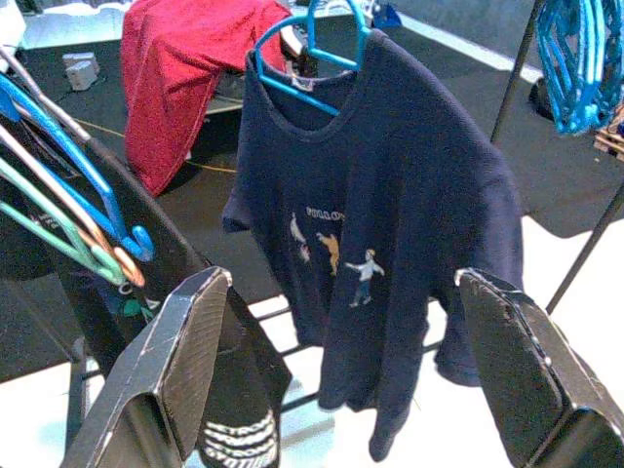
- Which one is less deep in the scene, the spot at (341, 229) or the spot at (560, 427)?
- The spot at (560, 427)
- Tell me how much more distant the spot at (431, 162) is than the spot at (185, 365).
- 24.6 centimeters
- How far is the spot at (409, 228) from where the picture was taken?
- 37.1 centimeters
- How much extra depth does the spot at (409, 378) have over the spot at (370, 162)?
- 12.4 centimeters
